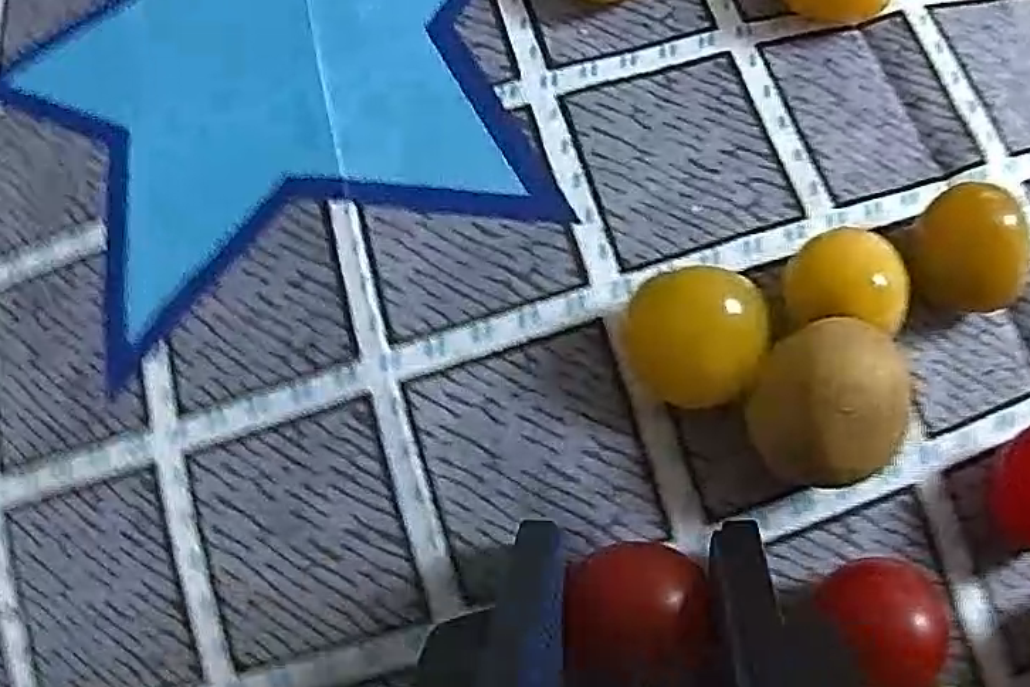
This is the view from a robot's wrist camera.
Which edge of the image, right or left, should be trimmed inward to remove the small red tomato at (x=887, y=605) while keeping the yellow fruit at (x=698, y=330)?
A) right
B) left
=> A
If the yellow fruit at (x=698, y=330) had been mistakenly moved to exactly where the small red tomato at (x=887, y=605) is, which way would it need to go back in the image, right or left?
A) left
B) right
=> A
